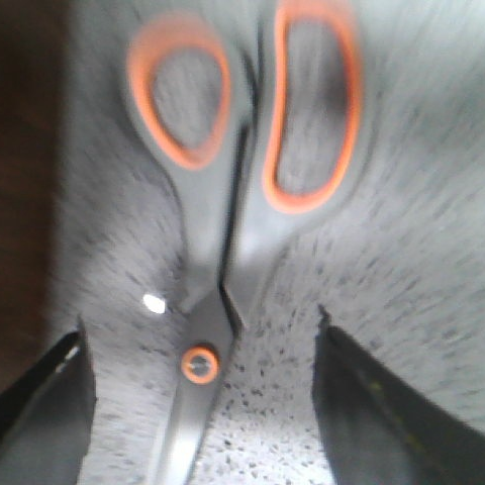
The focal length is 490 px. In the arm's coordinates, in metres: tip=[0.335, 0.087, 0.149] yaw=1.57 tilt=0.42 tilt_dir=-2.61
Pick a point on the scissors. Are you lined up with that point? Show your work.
Scissors: at (212, 252)
Spot straight below the gripper: (231, 331)
Offset right in the image ≈ -0.006 m
Offset up in the image ≈ 0.025 m
Image right, in the arm's axes = (cos(yaw), sin(yaw)) = (cos(1.57), sin(1.57)) = (0.001, 1.000)
Image up, in the arm's axes = (-sin(yaw), cos(yaw)) = (-1.000, 0.001)
Move = offset right × image right + offset up × image up = -0.006 × (0.001, 1.000) + 0.025 × (-1.000, 0.001) = (-0.025, -0.006) m
Target = tip + move = (0.335, 0.087) + (-0.025, -0.006) = (0.310, 0.081) m
Length of the move = √((-0.025)² + (-0.006)²) = 0.026 m
Lined up (within 0.02 m)? 0.026 ≥ 0.02, so no
